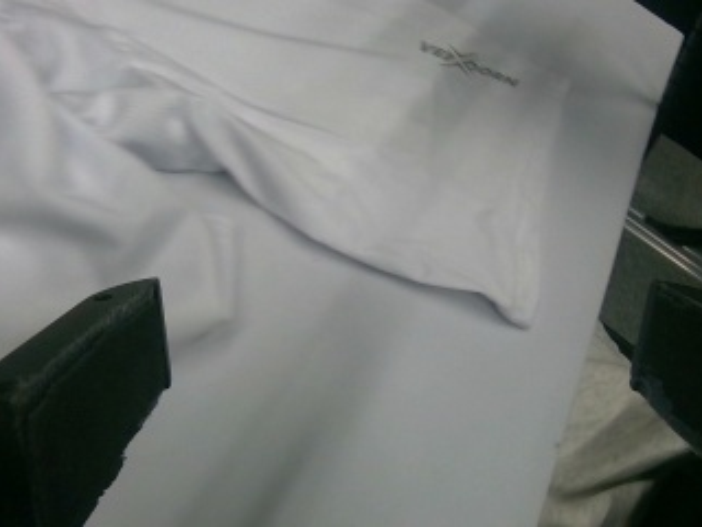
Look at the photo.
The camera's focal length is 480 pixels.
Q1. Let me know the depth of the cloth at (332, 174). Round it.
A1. 23cm

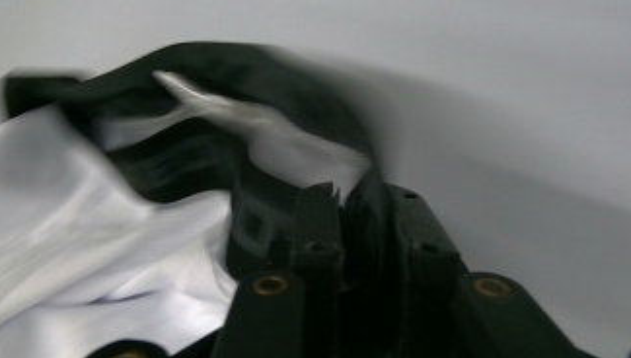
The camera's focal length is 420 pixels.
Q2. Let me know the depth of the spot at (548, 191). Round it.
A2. 14cm

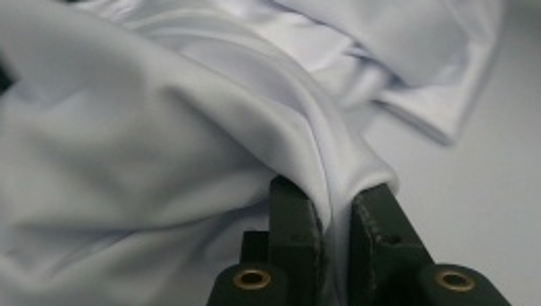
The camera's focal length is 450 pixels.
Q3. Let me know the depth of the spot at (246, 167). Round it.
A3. 12cm

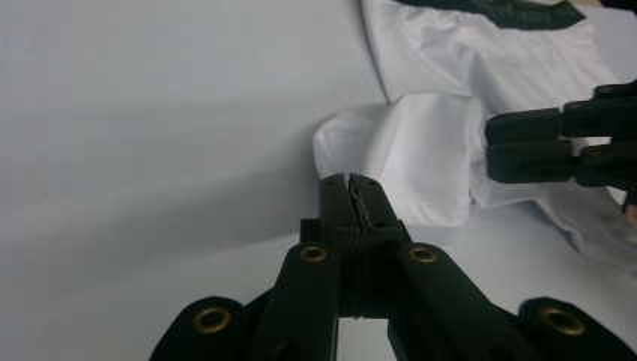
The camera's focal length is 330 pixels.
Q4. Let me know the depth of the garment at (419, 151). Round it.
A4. 17cm

